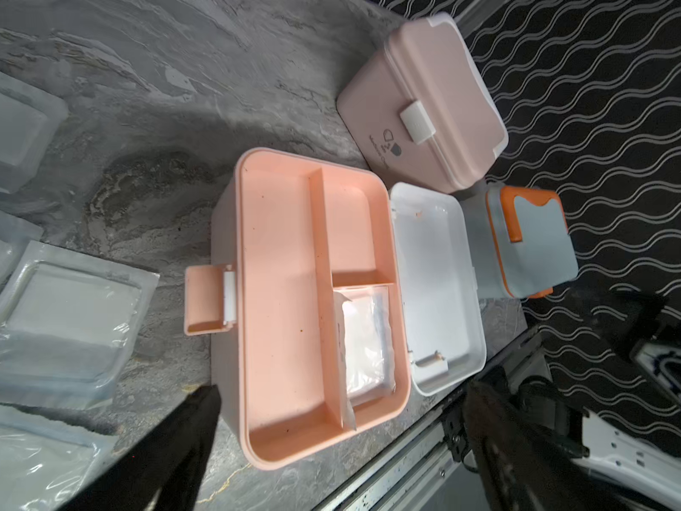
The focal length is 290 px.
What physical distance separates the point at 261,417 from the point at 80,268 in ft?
0.66

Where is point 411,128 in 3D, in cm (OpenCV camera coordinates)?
(9.5, -16.0, 37.4)

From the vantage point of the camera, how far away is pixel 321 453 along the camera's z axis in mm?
351

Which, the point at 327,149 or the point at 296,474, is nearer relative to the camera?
the point at 296,474

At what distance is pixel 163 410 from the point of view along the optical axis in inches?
10.78

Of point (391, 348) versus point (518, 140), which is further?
point (518, 140)

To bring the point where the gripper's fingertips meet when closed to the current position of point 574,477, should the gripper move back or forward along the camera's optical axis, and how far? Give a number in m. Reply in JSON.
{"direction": "back", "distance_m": 0.038}

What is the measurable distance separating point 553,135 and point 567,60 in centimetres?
13.9

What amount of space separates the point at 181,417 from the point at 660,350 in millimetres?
385

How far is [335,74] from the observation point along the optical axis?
467 millimetres

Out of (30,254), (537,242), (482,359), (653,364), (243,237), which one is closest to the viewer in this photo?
(243,237)

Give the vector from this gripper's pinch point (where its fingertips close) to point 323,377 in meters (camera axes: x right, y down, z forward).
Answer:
(-0.017, 0.053, 0.158)

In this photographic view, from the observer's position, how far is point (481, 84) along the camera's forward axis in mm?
417

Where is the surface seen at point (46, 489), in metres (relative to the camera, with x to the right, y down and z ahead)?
(-0.218, 0.163, 0.224)

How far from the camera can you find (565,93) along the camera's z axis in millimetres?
576

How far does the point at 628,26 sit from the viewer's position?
49.0 cm

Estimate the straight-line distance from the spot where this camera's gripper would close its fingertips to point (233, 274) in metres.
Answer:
0.14

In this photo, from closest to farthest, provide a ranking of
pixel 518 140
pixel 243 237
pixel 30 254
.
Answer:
pixel 243 237
pixel 30 254
pixel 518 140

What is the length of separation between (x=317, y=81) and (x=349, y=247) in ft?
0.97

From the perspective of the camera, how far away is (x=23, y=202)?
243 mm

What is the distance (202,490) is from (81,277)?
214 mm

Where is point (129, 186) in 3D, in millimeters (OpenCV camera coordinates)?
(-209, -65, 285)

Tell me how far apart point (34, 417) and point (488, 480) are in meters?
0.31

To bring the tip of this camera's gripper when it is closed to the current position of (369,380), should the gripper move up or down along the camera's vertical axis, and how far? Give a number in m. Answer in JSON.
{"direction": "down", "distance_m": 0.065}

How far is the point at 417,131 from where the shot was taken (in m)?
0.37

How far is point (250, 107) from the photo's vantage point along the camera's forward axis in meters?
0.37

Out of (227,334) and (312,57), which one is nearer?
(227,334)
